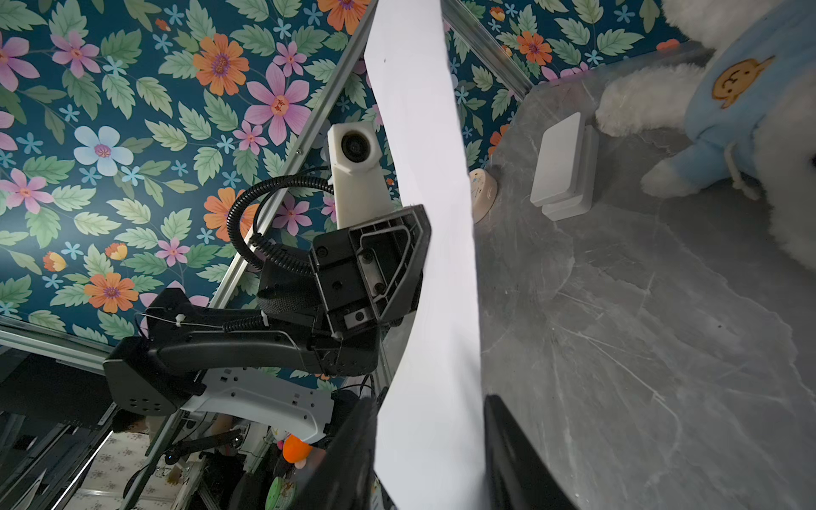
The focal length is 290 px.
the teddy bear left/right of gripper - right
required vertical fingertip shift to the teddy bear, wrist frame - 83 millimeters up
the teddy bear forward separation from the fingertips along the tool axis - 199 millimeters
